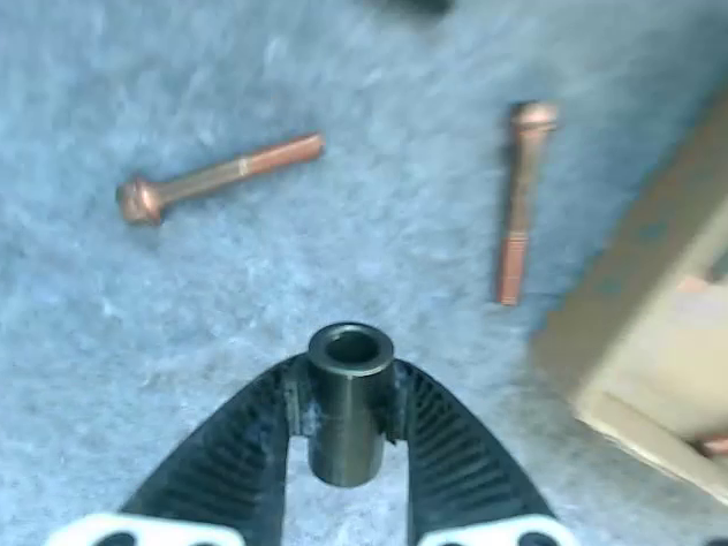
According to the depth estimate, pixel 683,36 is 18.4 centimetres from the camera.
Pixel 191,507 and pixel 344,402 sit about 3.9 centimetres from each other.
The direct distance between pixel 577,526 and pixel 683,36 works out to 20.6 centimetres.
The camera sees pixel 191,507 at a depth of 8.0 centimetres.
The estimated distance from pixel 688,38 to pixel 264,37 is 15.1 centimetres.
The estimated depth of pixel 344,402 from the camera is 11.2 centimetres.
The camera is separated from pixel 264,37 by 18.4 centimetres.
